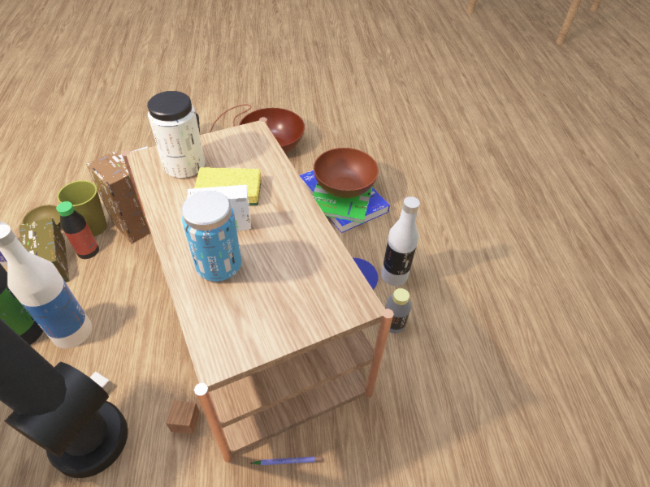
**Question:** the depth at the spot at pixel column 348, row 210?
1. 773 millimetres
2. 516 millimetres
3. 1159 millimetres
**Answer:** 3

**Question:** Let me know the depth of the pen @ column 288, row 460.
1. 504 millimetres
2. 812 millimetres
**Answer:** 2

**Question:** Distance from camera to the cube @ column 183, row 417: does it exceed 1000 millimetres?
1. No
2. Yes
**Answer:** 1

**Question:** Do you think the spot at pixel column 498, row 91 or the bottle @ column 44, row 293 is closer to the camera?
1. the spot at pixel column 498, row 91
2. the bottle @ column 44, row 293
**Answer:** 2

